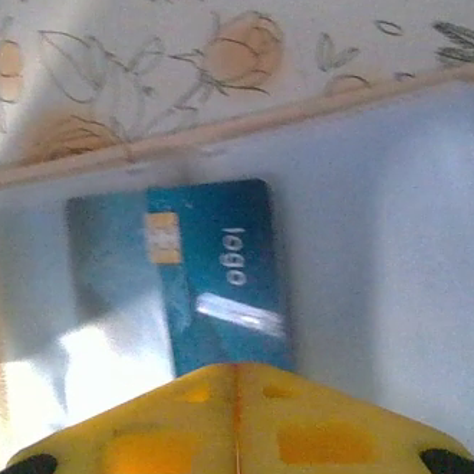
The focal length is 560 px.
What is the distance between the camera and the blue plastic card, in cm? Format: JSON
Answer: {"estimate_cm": 11.7}
